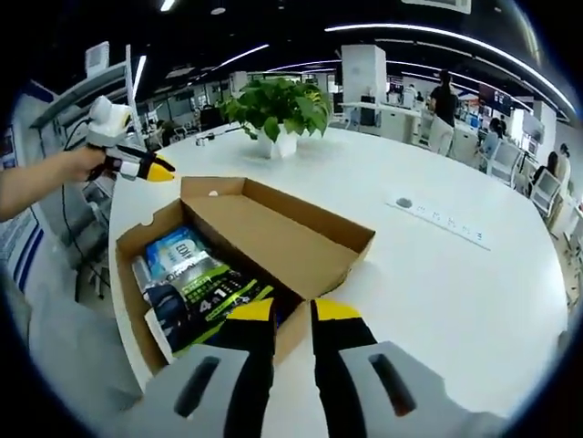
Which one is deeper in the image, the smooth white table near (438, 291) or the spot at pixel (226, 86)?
spot at pixel (226, 86)
